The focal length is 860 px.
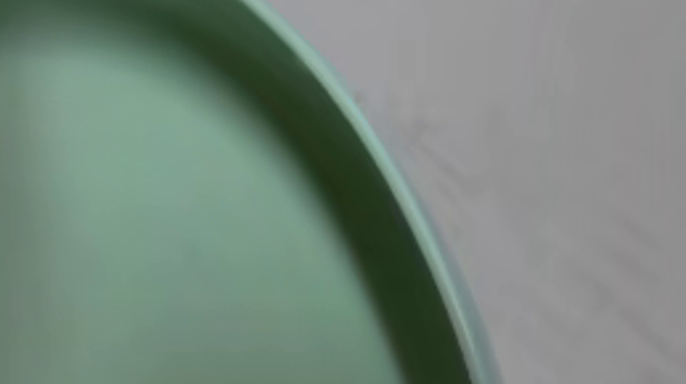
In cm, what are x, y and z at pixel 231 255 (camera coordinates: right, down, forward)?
(-1.6, 1.0, 13.9)

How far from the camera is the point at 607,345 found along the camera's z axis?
1.477ft

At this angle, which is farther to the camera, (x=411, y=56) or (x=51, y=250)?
(x=411, y=56)

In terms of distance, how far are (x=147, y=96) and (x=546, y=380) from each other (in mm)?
373

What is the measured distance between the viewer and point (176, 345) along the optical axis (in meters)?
0.142

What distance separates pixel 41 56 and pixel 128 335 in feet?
0.157

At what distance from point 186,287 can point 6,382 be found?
0.141ft

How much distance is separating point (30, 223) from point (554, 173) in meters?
0.322

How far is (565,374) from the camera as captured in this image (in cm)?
46.3

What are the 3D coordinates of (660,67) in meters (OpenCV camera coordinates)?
(0.155, -0.062, 0.405)

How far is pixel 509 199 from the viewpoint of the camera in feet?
1.463

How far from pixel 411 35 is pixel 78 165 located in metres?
0.311

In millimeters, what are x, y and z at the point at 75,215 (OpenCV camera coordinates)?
(-42, 4, 151)

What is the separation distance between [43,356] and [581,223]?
0.330 meters

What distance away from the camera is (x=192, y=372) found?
0.459 ft

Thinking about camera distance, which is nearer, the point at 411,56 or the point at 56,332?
the point at 56,332

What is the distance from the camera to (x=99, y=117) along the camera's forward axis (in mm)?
149

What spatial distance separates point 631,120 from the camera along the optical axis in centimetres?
41.5

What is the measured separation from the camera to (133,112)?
14.7cm

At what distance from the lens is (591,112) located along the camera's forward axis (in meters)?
0.421

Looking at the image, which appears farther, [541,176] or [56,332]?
[541,176]
